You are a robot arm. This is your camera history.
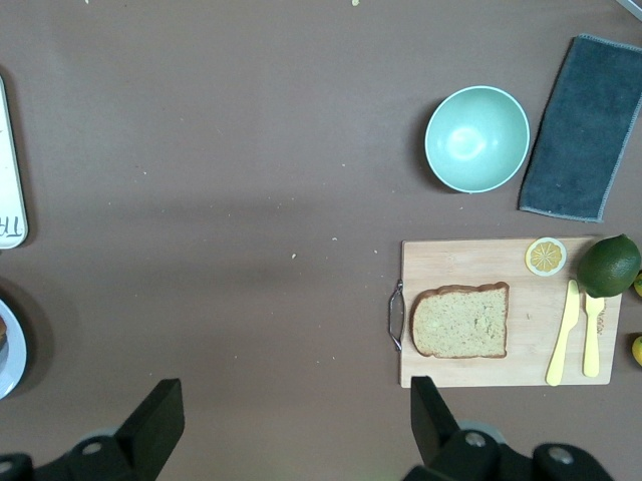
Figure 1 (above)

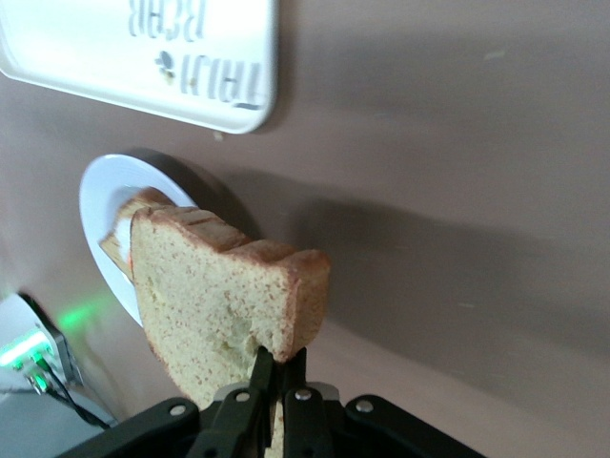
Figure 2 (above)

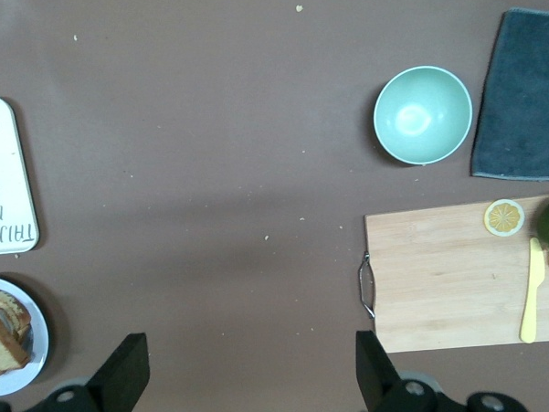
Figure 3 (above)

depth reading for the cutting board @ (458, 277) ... 55.7 cm
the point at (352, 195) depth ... 56.3 cm
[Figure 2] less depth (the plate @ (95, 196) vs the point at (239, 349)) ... the point at (239, 349)
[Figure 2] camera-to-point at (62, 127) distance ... 40.4 cm
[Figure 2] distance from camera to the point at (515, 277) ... 21.0 cm
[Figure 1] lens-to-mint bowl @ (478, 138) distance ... 53.1 cm
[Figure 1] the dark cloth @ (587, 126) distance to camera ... 53.3 cm
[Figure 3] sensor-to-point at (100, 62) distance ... 56.4 cm
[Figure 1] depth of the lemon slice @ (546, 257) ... 56.2 cm
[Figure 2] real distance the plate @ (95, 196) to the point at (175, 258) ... 23.1 cm
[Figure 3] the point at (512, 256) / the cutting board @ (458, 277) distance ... 8.7 cm
